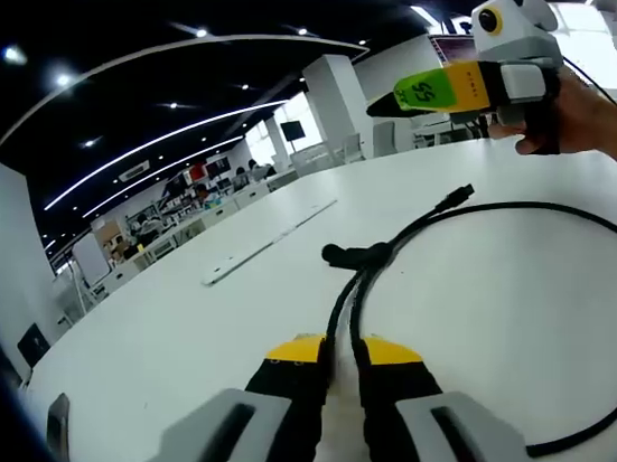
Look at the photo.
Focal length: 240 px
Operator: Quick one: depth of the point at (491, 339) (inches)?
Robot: 3.3 inches
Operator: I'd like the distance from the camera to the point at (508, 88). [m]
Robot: 0.073 metres
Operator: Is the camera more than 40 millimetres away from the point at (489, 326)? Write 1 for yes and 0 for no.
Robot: 1
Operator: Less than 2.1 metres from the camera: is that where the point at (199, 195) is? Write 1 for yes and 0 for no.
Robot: 0
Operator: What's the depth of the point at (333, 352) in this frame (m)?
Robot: 0.130 metres
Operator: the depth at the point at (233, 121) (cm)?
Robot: 530.3 centimetres
